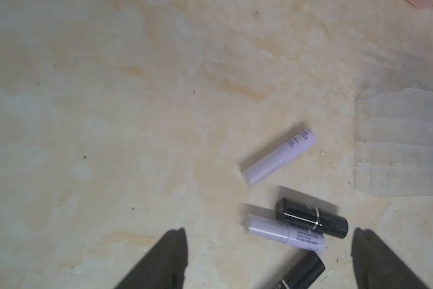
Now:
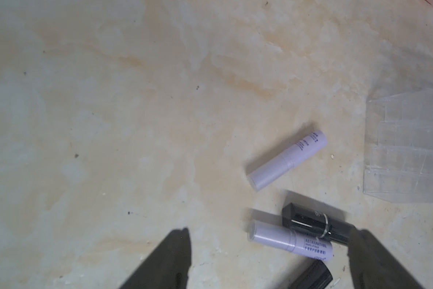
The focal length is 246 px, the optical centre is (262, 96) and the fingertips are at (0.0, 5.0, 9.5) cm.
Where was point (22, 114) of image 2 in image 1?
[35, 121]
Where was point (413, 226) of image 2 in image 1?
[404, 219]
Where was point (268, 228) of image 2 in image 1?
[262, 221]
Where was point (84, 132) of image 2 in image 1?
[91, 135]
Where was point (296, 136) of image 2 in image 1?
[287, 134]
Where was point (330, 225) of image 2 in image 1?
[321, 218]
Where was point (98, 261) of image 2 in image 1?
[106, 253]
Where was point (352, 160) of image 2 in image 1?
[342, 157]
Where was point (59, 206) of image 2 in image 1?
[69, 203]
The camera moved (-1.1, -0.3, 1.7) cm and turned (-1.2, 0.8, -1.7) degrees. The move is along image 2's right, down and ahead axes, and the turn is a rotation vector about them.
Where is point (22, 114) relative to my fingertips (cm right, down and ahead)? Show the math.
In image 1: (35, 121)
Lens distortion: small
Corrected for the turn = (35, 121) rotated by (1.2, -0.8, 1.7) degrees = (28, 109)
Disparity in x = 28 − 22 = 6 px, too small to triangulate
Depth by eye ≈ 16.3 cm
Right of the camera = (x − centre x) × depth / focal length = (22 − 262) × 16.3 / 246 = -15.9 cm
Down from the camera = (y − centre y) × depth / focal length = (114 − 96) × 16.3 / 246 = 1.2 cm
From the fingertips = (right, down, depth) − fingertips = (-15.9, 1.2, 16.3) − (0.0, 5.0, 9.5) = (-15.9, -3.8, 6.8) cm
If I closed now, would that point be between the fingertips? no
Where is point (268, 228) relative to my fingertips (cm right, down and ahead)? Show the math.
In image 1: (262, 221)
Lens distortion: small
Corrected for the turn = (262, 221) rotated by (1.2, -0.8, 1.7) degrees = (255, 215)
Disparity in x = 255 − 268 = -13 px
Pixels from centre = 255 − 262 = -7 px
Depth = (focal length × move right − pixels from centre × move ahead) / disparity = (246 × (-1.1) − (-7) × 1.7) / (-13) = (-270.6 − (-11.9)) / (-13) = -258.7 / (-13) = 19.9 cm
Right of the camera ≈ 0.5 cm
Down from the camera ≈ 9.9 cm
From the fingertips = (right, down, depth) − fingertips = (0.5, 9.9, 19.9) − (0.0, 5.0, 9.5) = (0.5, 4.9, 10.4) cm
If I closed now, would that point be between the fingertips? no
